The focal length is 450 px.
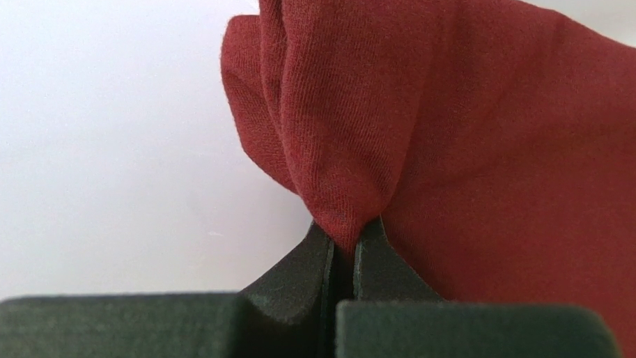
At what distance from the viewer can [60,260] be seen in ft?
0.995

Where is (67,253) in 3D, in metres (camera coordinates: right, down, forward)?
(-0.156, 0.047, 0.306)

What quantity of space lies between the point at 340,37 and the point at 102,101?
0.272 meters

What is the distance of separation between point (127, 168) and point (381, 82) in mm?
272

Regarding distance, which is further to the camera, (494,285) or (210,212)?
(210,212)

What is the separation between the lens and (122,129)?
0.334 metres

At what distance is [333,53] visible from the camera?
101mm

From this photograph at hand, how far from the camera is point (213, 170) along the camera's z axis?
0.384m

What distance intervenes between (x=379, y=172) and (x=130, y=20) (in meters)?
0.296

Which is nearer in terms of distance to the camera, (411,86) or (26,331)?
(26,331)

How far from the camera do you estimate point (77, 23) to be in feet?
1.037

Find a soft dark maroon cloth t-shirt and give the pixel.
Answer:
[510,141]

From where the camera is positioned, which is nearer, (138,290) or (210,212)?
(138,290)

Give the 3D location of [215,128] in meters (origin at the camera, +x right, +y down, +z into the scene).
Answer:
(-0.084, -0.043, 0.389)

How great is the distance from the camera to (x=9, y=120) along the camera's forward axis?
289 mm

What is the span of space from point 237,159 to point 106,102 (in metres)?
0.113

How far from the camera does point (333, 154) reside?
0.106m

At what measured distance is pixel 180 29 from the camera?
14.44 inches
